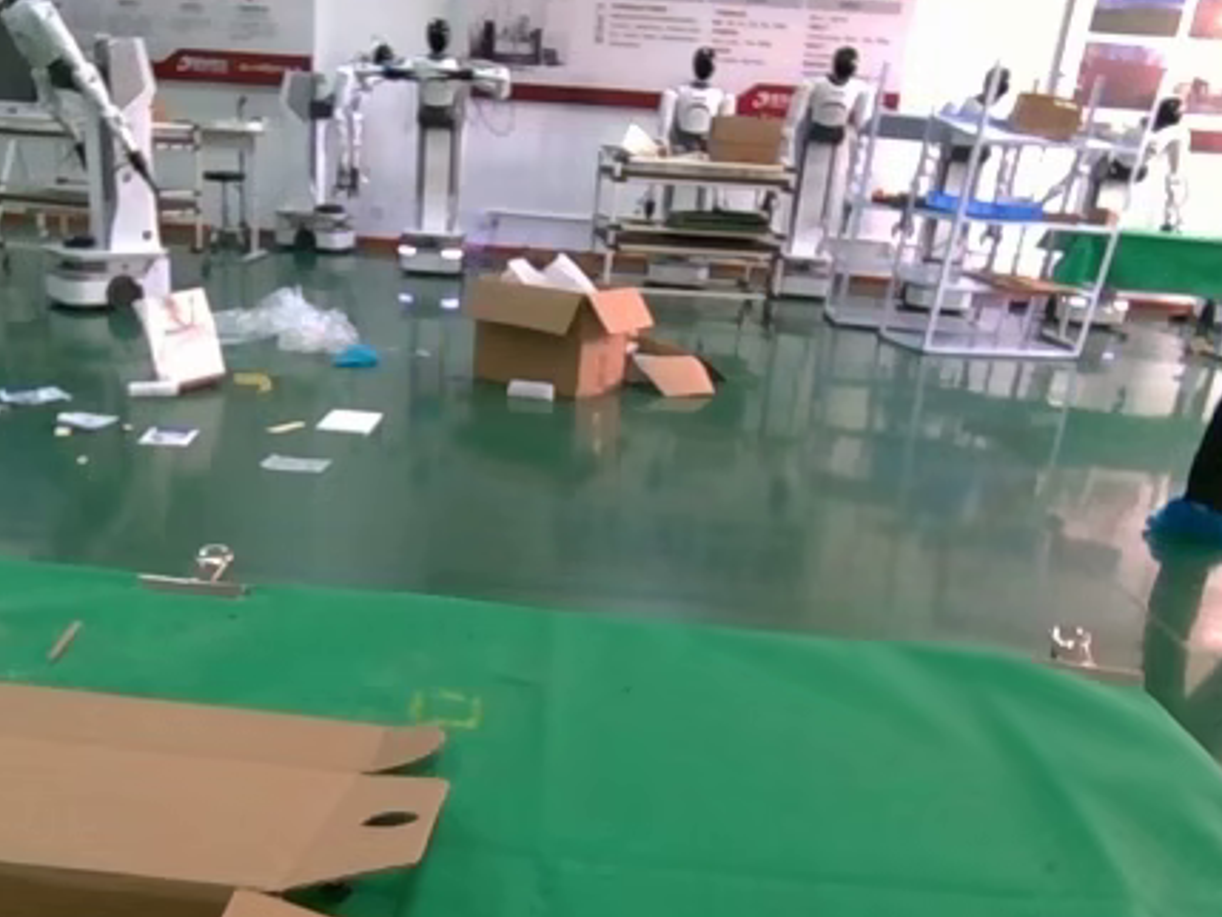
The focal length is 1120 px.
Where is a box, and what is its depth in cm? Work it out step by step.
Location: (551, 337)
Opposite edges: (477, 332), (627, 345)
Apparent size = √((627 - 477)² + (345 - 332)²) = 151 px
Actual size ≈ 56.6 cm
Depth = focal length · actual size / apparent size = 1120 · 56.6 / 151 = 419.8 cm
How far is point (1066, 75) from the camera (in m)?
5.10
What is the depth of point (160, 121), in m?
5.48
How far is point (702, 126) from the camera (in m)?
5.29
